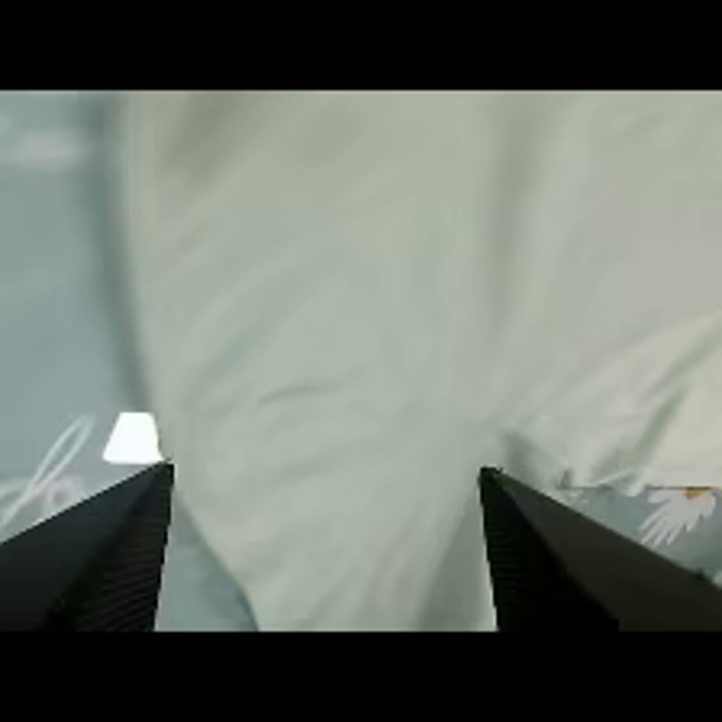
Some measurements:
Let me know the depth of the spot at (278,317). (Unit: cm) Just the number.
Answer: 27.8
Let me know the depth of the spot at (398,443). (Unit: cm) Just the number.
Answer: 34.4
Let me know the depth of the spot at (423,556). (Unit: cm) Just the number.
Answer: 40.0
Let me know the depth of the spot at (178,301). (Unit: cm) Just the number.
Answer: 25.4
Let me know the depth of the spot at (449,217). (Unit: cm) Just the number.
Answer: 29.7
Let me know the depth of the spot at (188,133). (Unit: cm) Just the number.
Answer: 23.1
